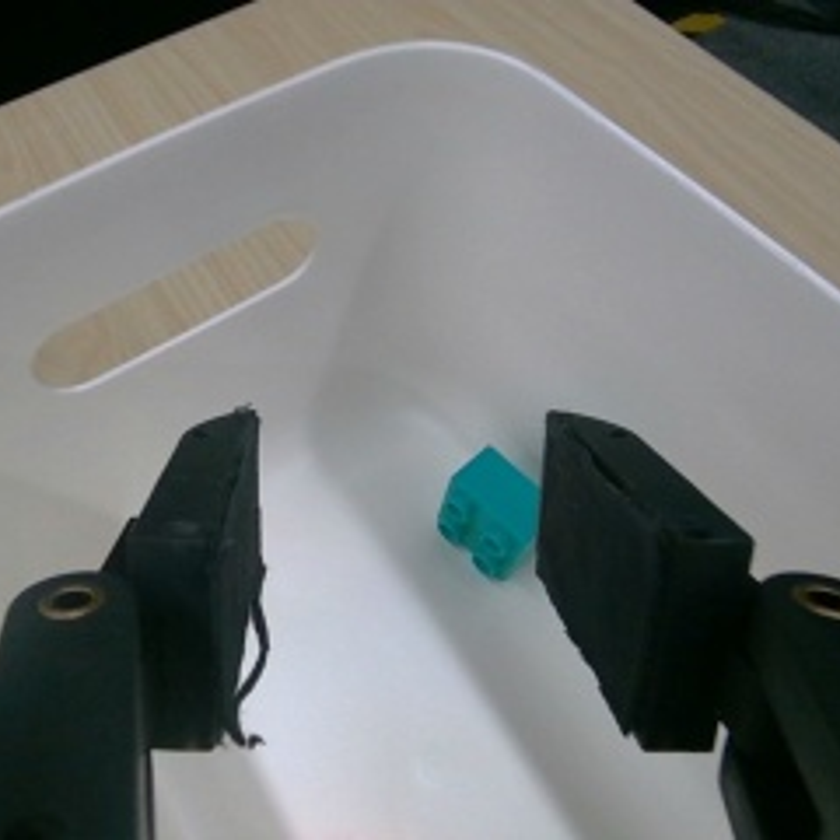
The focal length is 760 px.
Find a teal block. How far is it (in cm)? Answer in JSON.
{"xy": [491, 498], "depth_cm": 24.1}
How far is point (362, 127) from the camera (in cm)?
18.8
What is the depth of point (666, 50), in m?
0.40
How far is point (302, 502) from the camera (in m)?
0.28
